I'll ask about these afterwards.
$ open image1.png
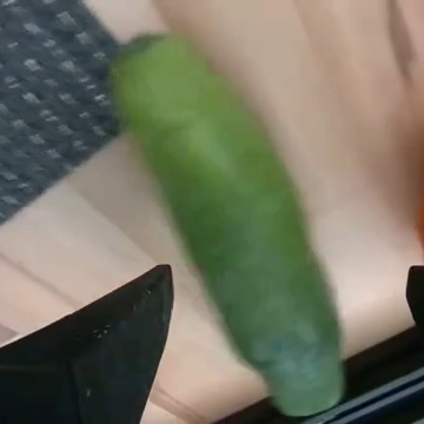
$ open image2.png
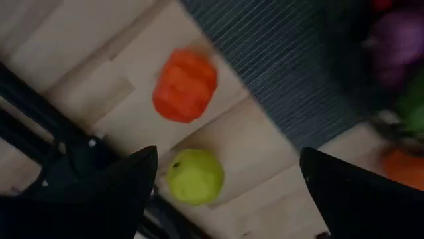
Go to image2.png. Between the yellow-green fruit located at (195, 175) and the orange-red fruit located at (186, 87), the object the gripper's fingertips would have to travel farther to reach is the yellow-green fruit.
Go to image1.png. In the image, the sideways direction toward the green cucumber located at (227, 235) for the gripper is left.
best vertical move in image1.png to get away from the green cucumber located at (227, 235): down
